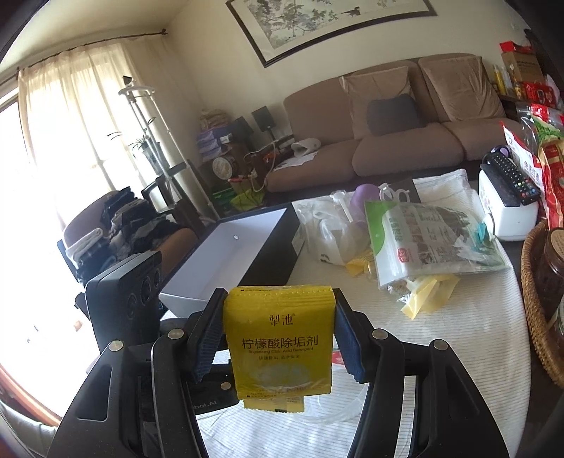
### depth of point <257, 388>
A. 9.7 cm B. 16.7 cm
A

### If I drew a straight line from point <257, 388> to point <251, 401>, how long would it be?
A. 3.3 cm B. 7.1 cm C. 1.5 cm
C

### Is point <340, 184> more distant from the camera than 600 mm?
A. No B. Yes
B

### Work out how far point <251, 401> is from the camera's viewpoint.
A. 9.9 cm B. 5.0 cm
A

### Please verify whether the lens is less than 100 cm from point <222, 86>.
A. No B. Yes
A

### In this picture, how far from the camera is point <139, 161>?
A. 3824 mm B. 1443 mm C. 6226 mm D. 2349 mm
B

